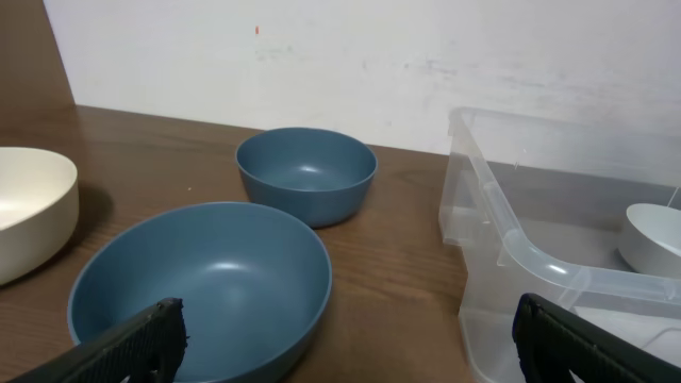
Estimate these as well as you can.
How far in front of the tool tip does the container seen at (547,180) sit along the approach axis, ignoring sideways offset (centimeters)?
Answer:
~31.1 cm.
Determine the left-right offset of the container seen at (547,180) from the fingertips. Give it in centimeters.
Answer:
Right by 24.8 cm.
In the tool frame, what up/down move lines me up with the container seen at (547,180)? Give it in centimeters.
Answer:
Down by 9.8 cm.
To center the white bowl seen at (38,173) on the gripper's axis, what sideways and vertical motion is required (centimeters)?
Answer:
Left by 30.9 cm, down by 6.4 cm.
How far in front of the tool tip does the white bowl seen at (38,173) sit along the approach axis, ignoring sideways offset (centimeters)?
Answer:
~24.9 cm.
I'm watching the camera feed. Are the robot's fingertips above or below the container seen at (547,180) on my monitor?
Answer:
Below.
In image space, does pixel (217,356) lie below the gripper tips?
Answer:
Yes.
